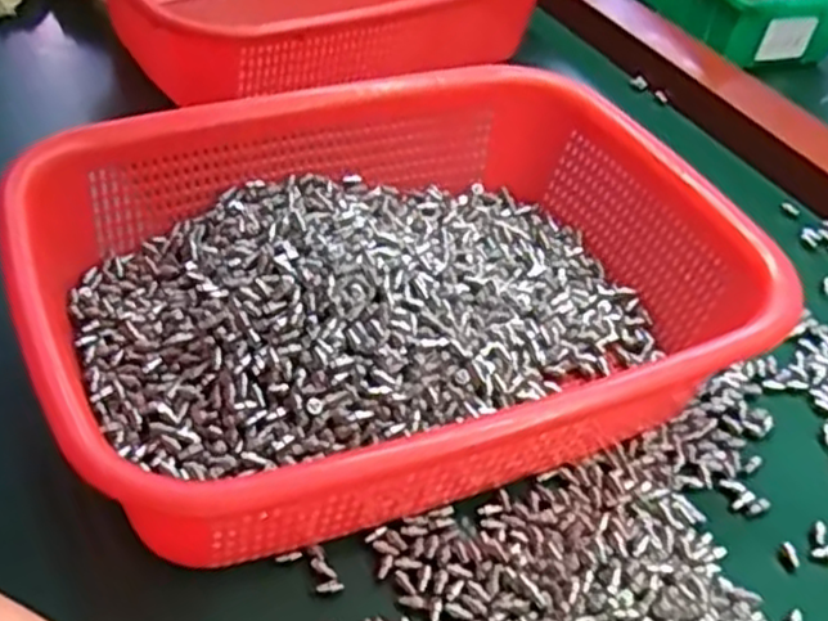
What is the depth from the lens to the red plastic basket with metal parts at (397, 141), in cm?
37.4
